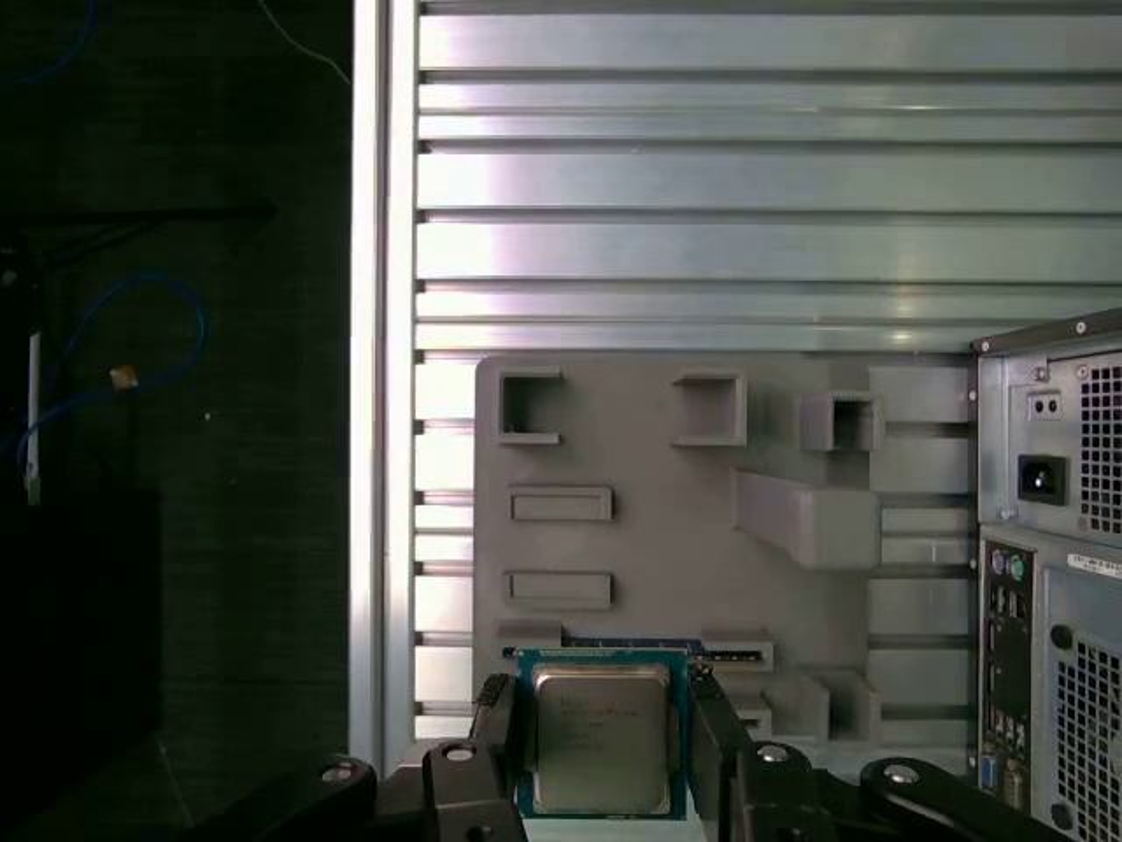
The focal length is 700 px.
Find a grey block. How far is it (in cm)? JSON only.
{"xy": [828, 527], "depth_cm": 24.3}
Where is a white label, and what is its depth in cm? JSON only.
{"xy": [1080, 562], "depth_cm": 30.1}
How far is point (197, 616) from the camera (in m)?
1.243
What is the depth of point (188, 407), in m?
1.252
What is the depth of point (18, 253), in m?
1.111
